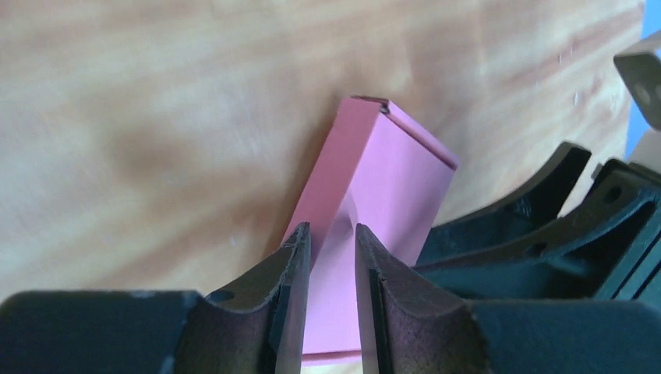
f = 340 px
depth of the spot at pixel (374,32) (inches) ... 6.8
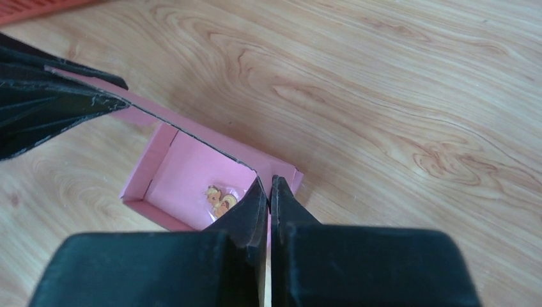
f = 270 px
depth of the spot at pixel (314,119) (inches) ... 8.9
